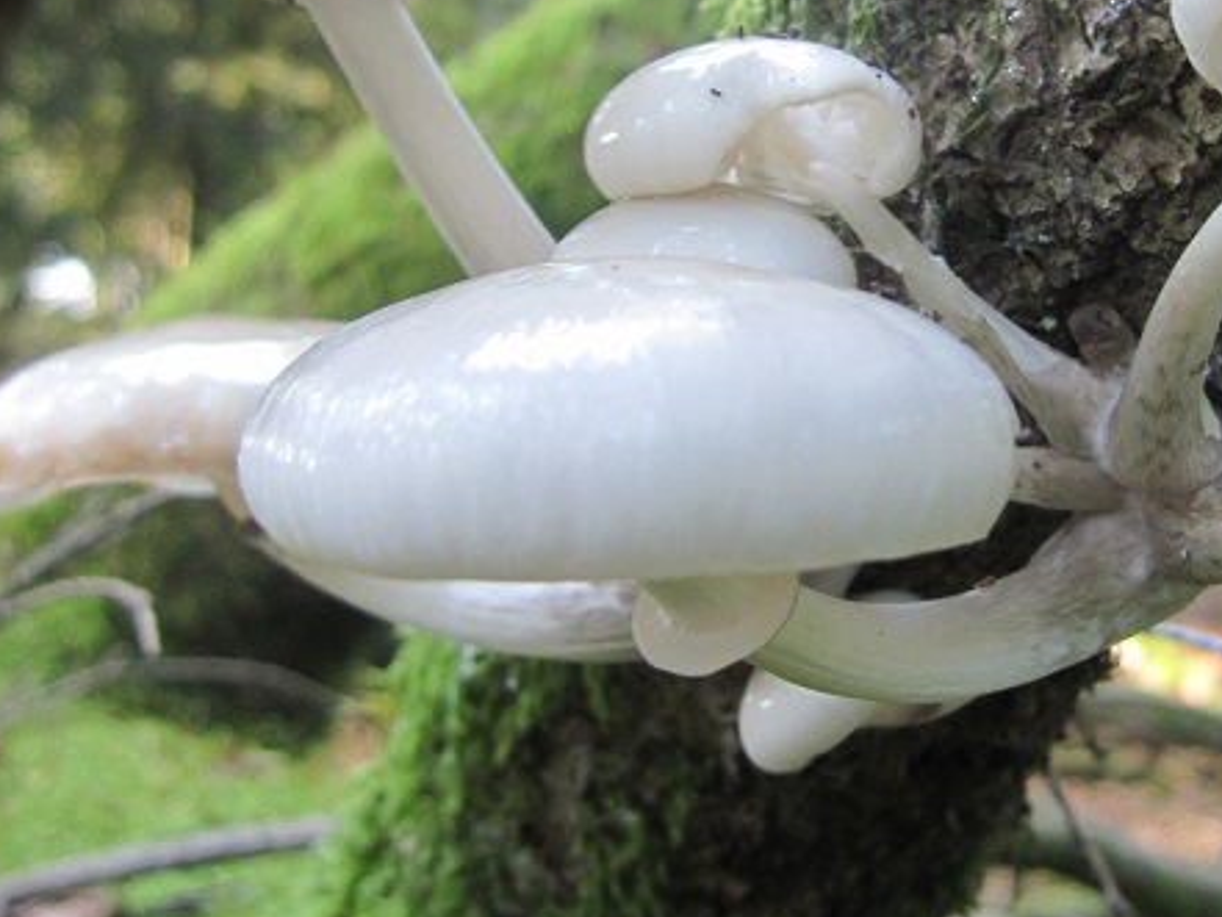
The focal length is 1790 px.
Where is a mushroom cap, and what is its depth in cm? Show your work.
Pixel: (627, 430)
Edge pixels: (245, 441), (1010, 419)
Apparent span = √((1010 − 245)² + (441 − 419)²) = 765 px
Real span ≈ 5.3 cm
Depth = focal length × real span ÷ apparent span = 1790 × 5.3 ÷ 765 = 12.4 cm
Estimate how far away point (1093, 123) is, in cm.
16.5
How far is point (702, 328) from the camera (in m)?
0.126
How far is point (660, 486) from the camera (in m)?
0.121
